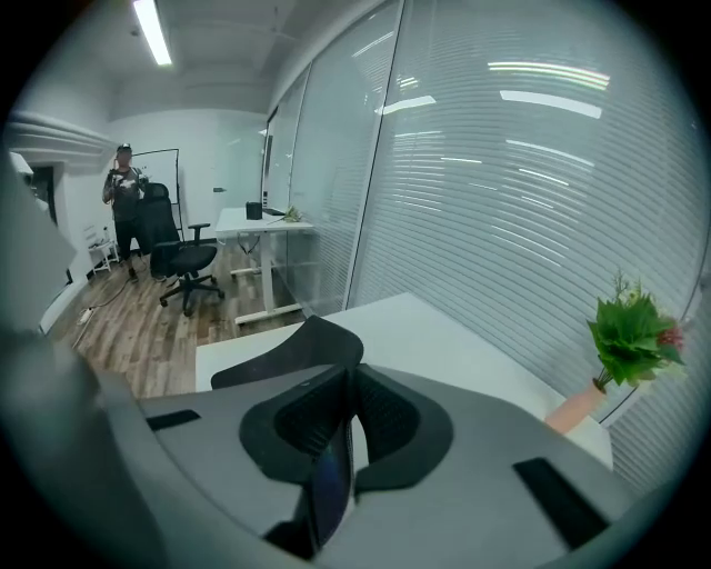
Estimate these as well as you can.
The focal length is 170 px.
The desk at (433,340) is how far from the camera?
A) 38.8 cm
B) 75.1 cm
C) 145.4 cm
A
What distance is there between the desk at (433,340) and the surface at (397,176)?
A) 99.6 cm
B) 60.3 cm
B
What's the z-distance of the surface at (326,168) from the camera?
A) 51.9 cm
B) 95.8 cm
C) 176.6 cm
B
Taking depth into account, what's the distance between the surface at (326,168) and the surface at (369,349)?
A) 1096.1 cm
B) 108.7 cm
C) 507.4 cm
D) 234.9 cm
B
